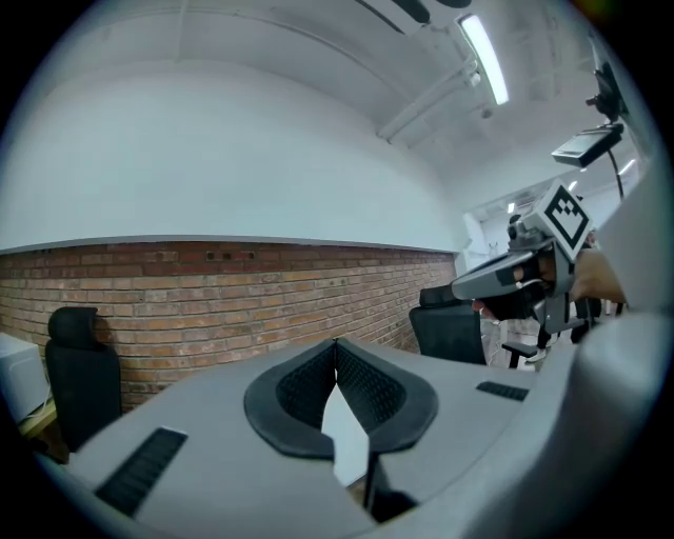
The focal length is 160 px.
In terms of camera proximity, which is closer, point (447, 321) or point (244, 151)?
point (244, 151)

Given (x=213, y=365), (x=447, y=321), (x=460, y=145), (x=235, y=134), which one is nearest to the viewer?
(x=213, y=365)

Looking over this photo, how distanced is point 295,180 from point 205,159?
465 mm

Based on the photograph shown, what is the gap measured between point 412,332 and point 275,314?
50.10 inches

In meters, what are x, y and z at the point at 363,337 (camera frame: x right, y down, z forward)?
(0.200, 0.488, 1.037)

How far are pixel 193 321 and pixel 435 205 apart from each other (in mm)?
2846

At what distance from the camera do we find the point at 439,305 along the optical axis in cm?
107.2

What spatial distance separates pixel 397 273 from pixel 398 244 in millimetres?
285

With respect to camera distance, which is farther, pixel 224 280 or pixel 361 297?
pixel 361 297

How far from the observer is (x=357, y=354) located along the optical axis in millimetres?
85

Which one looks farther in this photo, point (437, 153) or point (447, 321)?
point (437, 153)

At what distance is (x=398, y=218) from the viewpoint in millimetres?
1317

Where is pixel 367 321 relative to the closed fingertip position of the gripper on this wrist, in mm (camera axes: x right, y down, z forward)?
(219, 333, 967)

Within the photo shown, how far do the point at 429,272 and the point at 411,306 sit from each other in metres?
0.637

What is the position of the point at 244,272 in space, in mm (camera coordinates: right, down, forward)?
(-436, 25, 712)

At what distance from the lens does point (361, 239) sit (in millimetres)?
996

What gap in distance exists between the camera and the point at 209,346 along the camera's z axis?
0.558 m

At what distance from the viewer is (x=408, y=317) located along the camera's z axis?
1367 millimetres

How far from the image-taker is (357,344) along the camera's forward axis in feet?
0.315

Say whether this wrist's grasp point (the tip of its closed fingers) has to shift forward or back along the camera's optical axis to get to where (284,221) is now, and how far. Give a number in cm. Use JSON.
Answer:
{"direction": "forward", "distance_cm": 61.3}

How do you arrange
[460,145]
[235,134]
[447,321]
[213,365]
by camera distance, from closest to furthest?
[213,365] < [235,134] < [447,321] < [460,145]

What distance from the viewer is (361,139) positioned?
127.4cm

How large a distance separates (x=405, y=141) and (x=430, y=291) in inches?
90.00

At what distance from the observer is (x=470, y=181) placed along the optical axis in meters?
2.265

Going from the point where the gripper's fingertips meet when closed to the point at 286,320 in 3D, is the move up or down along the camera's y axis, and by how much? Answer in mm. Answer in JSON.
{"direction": "down", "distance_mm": 225}

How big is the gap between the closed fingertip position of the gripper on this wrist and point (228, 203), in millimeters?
740

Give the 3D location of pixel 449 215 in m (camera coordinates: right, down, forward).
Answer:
(2.060, -0.935, 2.438)
